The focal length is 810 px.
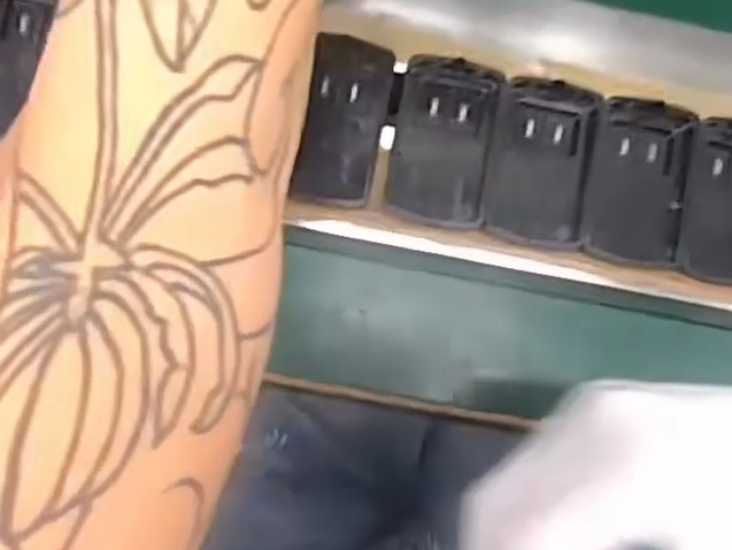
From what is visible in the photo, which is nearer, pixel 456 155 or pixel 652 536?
pixel 652 536

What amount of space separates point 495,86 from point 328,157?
0.253 ft

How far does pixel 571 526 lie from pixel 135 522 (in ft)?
0.415

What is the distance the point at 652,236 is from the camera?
1.113 feet

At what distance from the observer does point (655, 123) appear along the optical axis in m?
0.351

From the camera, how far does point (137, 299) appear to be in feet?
0.528

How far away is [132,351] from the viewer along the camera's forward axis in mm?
160

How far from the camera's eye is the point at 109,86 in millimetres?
158

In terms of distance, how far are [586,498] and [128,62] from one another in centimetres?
16.8

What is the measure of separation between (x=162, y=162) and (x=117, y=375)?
1.68 inches

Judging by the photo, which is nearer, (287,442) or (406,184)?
(406,184)

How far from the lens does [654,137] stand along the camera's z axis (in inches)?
13.85

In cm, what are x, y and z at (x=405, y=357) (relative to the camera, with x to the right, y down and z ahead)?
(1.9, 4.1, 40.0)

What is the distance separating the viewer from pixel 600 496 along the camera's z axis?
230mm

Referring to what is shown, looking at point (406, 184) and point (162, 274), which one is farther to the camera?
point (406, 184)

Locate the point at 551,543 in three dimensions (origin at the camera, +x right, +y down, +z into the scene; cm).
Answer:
(5.3, 7.7, 23.0)

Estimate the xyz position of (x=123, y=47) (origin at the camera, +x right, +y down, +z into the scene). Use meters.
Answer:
(-0.047, -0.044, 0.158)

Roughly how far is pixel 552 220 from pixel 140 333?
0.220 m

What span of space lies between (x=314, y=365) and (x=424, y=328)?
57 millimetres

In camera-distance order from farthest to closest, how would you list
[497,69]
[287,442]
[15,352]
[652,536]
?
[287,442] → [497,69] → [652,536] → [15,352]

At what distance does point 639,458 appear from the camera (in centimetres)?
23.3

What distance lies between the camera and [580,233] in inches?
13.31

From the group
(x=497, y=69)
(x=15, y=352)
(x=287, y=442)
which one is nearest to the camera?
(x=15, y=352)
